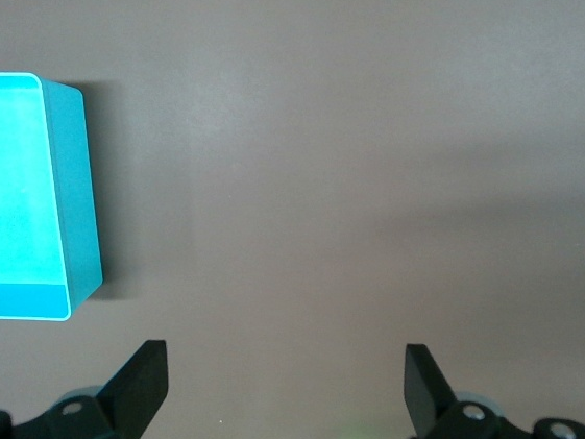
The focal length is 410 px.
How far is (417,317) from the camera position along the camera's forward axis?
2.045ft

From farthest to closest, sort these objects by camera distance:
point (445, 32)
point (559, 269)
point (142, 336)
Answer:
point (142, 336), point (559, 269), point (445, 32)

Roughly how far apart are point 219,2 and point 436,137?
0.35 m

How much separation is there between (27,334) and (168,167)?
379 millimetres

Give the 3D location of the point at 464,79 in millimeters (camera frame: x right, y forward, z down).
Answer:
(237, 540, -192)

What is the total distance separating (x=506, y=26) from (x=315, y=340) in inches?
20.91

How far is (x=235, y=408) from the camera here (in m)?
0.69

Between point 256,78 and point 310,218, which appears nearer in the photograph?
point 256,78

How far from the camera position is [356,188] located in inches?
23.09

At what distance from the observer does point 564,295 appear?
1.954ft

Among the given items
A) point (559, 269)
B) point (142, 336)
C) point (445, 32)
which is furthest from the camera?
point (142, 336)

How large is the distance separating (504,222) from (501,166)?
0.08 meters

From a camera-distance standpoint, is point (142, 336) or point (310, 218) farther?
point (142, 336)

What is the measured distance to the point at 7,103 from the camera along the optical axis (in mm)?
604

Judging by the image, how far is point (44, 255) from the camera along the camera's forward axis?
0.66 metres

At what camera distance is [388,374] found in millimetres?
650

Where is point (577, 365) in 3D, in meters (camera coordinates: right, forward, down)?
(0.453, 0.619, 0.233)

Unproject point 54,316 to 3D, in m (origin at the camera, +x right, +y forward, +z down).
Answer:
(-0.324, 0.565, 0.132)

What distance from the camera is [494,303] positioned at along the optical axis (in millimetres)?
608

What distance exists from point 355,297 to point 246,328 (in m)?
0.18

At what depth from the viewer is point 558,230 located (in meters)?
0.57

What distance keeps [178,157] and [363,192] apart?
27.5 cm

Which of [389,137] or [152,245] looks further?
[152,245]
